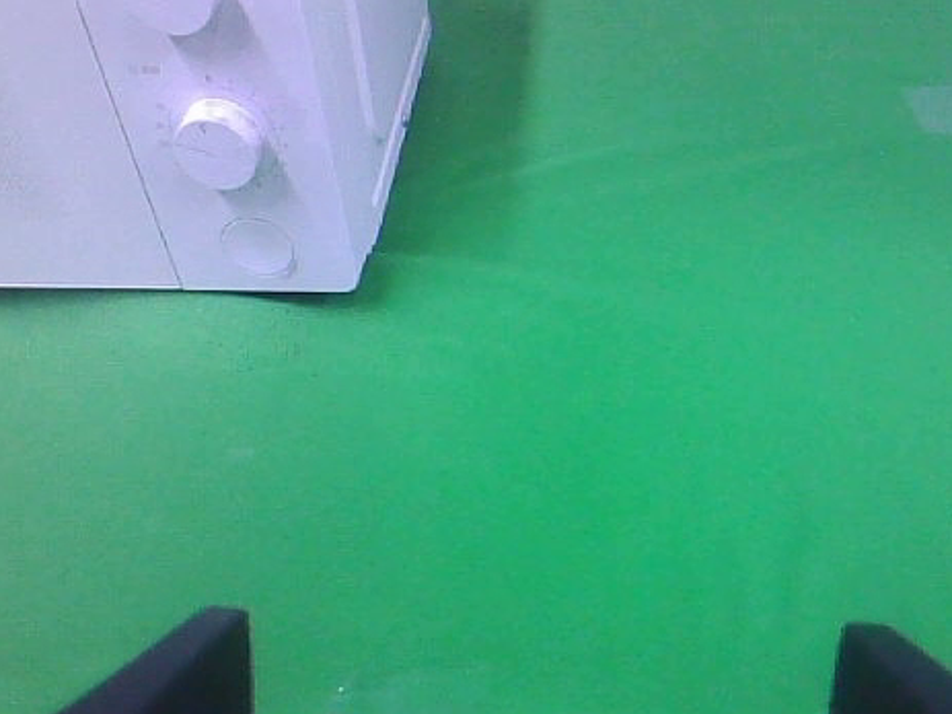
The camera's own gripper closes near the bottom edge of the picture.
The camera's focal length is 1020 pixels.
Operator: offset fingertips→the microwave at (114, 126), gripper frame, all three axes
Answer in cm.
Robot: 18.7 centimetres to the left, then 2.9 centimetres up, then 38.1 centimetres forward.
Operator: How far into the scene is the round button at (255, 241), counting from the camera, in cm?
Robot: Approx. 50.4 centimetres.
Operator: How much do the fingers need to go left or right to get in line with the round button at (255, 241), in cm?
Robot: 13.6 centimetres to the left.
